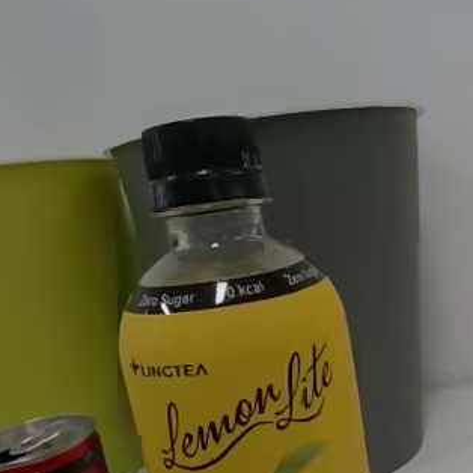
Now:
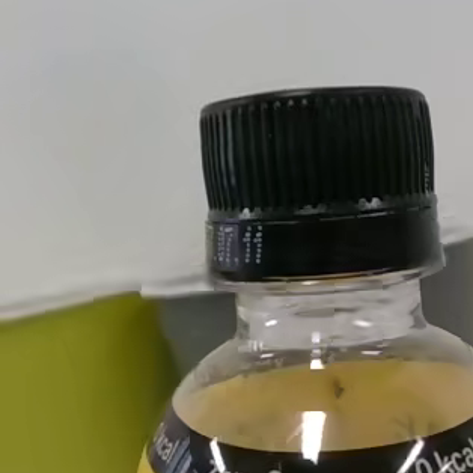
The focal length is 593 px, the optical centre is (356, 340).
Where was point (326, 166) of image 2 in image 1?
moved
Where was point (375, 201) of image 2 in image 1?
moved
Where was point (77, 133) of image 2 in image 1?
[20, 15]
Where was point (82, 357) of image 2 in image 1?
[41, 210]
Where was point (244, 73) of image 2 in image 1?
out of view
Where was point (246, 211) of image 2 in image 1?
moved
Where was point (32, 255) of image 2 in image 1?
out of view
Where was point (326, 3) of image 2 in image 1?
out of view
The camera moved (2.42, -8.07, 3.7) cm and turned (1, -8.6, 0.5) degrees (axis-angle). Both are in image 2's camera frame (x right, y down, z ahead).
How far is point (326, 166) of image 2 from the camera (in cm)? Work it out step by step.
Match in image 1: it moved, so can't triangulate
Depth by eye ≈ 7.7 cm
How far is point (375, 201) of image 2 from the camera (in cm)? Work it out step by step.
Match in image 1: it moved, so can't triangulate
Depth by eye ≈ 8.0 cm
